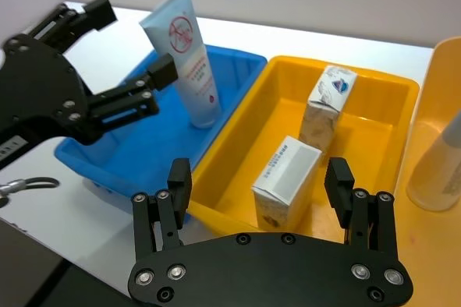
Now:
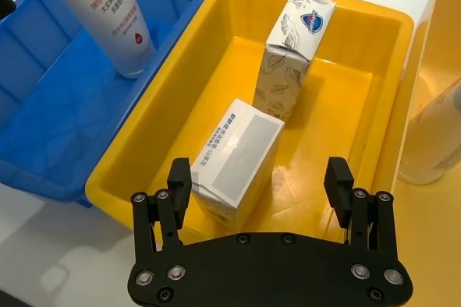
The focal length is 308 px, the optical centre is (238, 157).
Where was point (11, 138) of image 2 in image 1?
[111, 169]
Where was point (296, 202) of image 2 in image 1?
[331, 223]
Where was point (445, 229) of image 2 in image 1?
[459, 248]
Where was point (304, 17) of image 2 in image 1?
[334, 83]
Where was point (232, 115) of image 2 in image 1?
[285, 146]
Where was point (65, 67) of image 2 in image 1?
[153, 119]
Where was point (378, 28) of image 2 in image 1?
[393, 91]
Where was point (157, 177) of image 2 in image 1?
[221, 200]
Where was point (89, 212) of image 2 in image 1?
hidden
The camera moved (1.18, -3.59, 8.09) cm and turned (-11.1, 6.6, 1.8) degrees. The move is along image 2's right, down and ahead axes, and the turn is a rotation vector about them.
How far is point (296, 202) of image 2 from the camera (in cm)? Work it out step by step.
Same point in image 1: (331, 223)
Lens distortion: small
Corrected for the turn = (331, 223) rotated by (11.1, -6.6, -1.8) degrees = (293, 159)
Shift in y = 159 - 202 = -43 px
Pixels from centre = 159 - 157 = 2 px
Depth = (focal length * move down - pixels from centre * move ahead) / shift = (308 * (-3.59) - 2 * 8.09) / (-43) = (-1105.72 - 16.18) / (-43) = -1121.9 / (-43) = 26.1 cm
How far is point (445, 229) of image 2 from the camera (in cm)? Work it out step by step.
Same point in image 1: (459, 248)
Lens distortion: small
Corrected for the turn = (459, 248) rotated by (11.1, -6.6, -1.8) degrees = (405, 176)
Shift in y = 176 - 229 = -53 px
Pixels from centre = 176 - 157 = 19 px
Depth = (focal length * move down - pixels from centre * move ahead) / shift = (308 * (-3.59) - 19 * 8.09) / (-53) = (-1105.72 - 153.71) / (-53) = -1259.43 / (-53) = 23.8 cm
